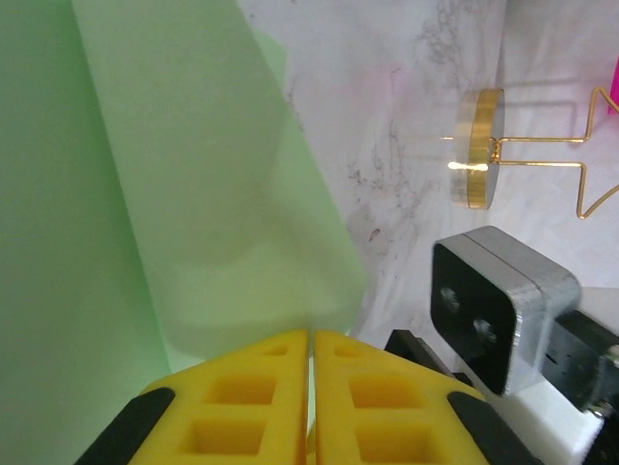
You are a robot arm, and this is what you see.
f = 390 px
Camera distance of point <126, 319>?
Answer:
About 8.9 cm
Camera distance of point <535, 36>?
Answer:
About 58.0 cm
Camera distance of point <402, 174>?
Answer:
About 24.7 cm
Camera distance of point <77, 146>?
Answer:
About 7.4 cm
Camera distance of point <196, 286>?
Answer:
About 8.5 cm
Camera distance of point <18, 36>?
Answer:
About 6.3 cm
